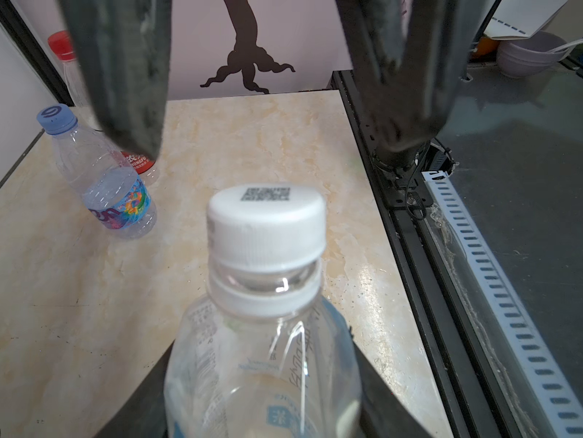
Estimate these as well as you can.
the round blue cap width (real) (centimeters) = 3.2
